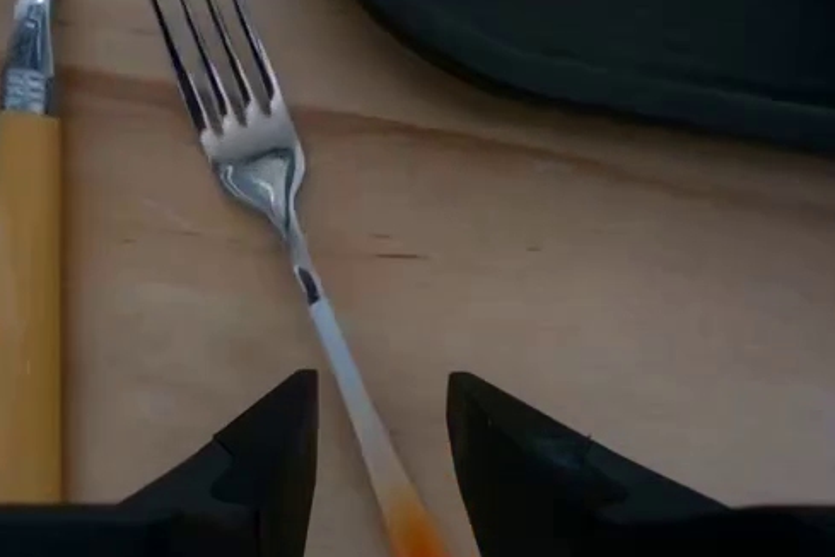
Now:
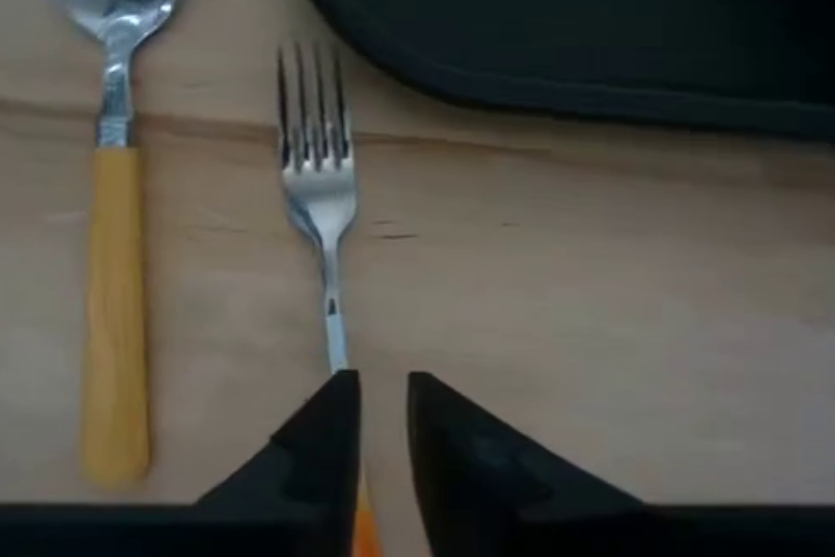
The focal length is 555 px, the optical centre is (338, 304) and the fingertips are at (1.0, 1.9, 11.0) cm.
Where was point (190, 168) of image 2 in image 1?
[131, 145]
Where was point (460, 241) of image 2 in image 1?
[478, 266]
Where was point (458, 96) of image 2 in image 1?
[497, 82]
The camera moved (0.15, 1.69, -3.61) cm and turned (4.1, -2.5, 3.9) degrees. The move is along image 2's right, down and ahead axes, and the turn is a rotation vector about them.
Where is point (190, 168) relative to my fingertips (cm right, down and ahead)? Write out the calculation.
Same point in image 1: (131, 145)
Lens distortion: small
With the camera's turn undone = (131, 145) rotated by (-4.1, 2.5, -3.9) degrees = (153, 202)
Shift in x = 153 - 190 = -37 px
Pixels from centre = 153 - 338 = -185 px
Depth = (focal length * move right - pixels from centre * move ahead) / shift = (555 * 0.15 - (-185) * (-3.61)) / (-37) = (83.25 - 667.85) / (-37) = -584.6 / (-37) = 15.8 cm
Right of the camera = (x - centre x) * depth / focal length = (190 - 338) * 15.8 / 555 = -4.2 cm
Down from the camera = (y - centre y) * depth / focal length = (168 - 304) * 15.8 / 555 = -3.9 cm
Offset = (right, down, depth) - fingertips = (-4.2, -3.9, 15.8) - (1.0, 1.9, 11.0) = (-5.2, -5.8, 4.8) cm
Between the fingers? no
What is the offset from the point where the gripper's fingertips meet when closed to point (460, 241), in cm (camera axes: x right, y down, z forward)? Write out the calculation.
Same point in image 1: (478, 266)
Lens distortion: small
With the camera's turn undone = (478, 266) rotated by (-4.1, 2.5, -3.9) degrees = (502, 295)
Shift in y = 295 - 241 = 54 px
Pixels from centre = 295 - 304 = -9 px
Depth = (focal length * move down - pixels from centre * move ahead) / shift = (555 * 1.69 - (-9) * (-3.61)) / 54 = (937.95 - 32.49) / 54 = 905.46 / 54 = 16.8 cm
Right of the camera = (x - centre x) * depth / focal length = (460 - 338) * 16.8 / 555 = 3.7 cm
Down from the camera = (y - centre y) * depth / focal length = (241 - 304) * 16.8 / 555 = -1.9 cm
Offset = (right, down, depth) - fingertips = (3.7, -1.9, 16.8) - (1.0, 1.9, 11.0) = (2.7, -3.8, 5.8) cm
Between the fingers? no
